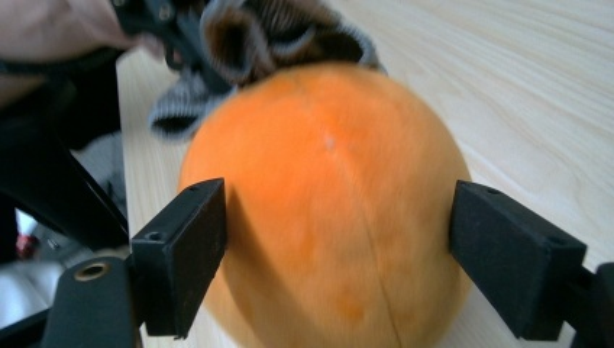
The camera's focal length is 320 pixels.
Operator: Is the fuzzy grey cloth at (275, 36) more in the foreground than the orange plush ball at (326, 202)?
Robot: No
Operator: What's the camera depth reading for point (503, 170)?
Robot: 18.0 cm
Operator: Let me know the depth of point (132, 210).
Robot: 24.8 cm
Operator: Tell me the distance between the camera and point (271, 251).
Robot: 8.7 cm
Operator: How far is point (490, 254) from me, looking through this camera?
Robot: 7.7 cm
Operator: farther from camera: point (280, 154) or point (141, 283)?
Robot: Point (280, 154)
Operator: Tell me the distance from the viewpoint to point (219, 57).
Robot: 13.0 cm
